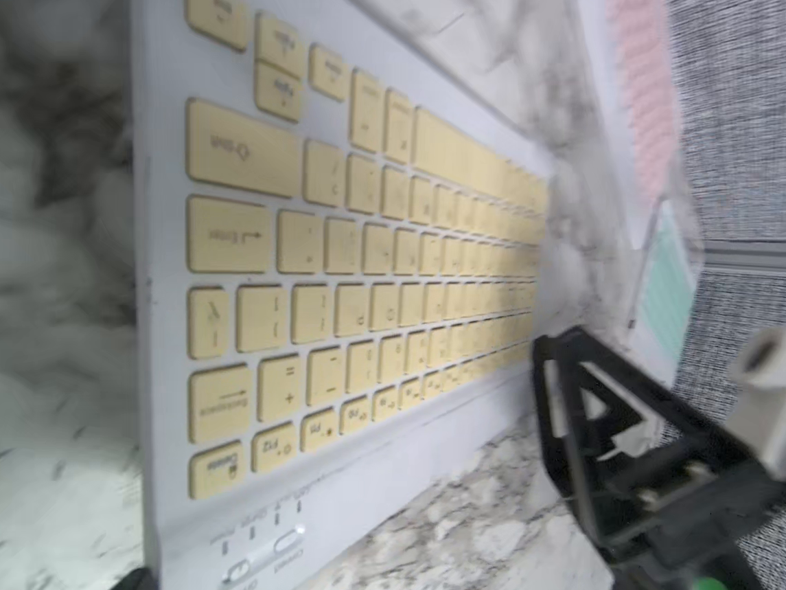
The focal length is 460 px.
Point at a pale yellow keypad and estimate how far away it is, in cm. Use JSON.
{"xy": [220, 388], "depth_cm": 12.6}
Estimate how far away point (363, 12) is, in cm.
15.8
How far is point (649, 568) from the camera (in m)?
0.185
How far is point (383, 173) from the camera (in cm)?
17.2
